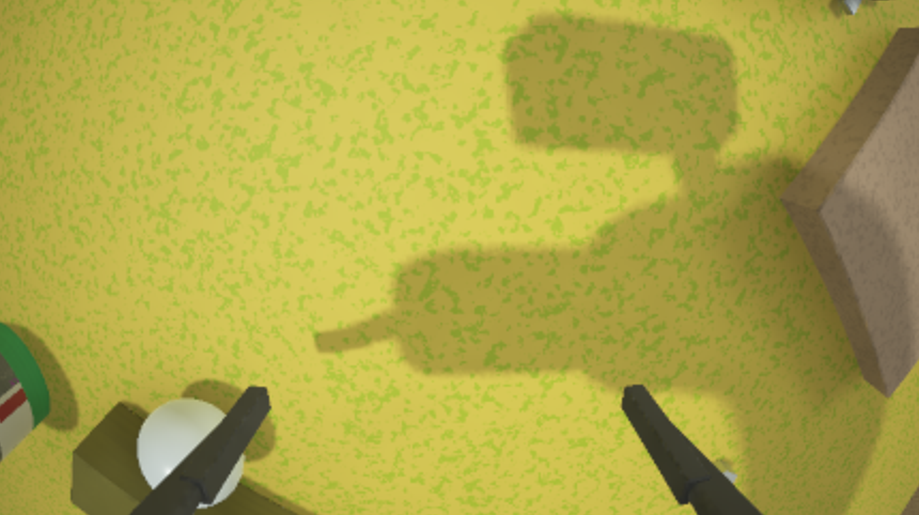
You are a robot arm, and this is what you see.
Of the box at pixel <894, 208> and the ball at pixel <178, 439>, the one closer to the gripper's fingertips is the ball.
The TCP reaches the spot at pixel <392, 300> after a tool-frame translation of 1.6 cm left, 1.7 cm up and 3.0 cm forward.
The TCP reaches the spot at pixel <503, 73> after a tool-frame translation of 1.6 cm right, 8.2 cm up and 2.6 cm forward.
